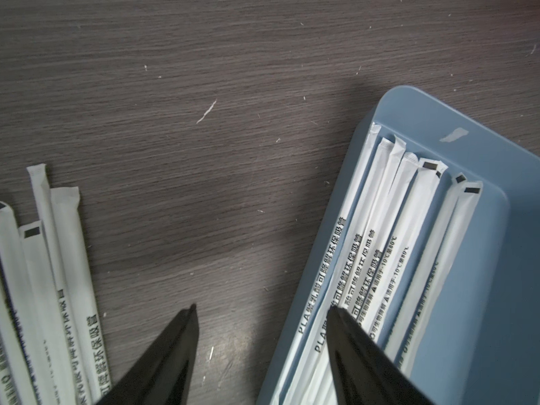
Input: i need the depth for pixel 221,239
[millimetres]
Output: It's roughly 173 mm from the lens.
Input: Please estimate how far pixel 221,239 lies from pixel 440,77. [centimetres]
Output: 24.7 cm
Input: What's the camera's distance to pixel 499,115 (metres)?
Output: Pixel 499,115 sits about 0.235 m away.
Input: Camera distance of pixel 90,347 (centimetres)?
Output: The depth is 14.8 cm.
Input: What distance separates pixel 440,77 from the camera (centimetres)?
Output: The depth is 22.3 cm.
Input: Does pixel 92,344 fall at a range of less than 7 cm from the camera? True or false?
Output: False
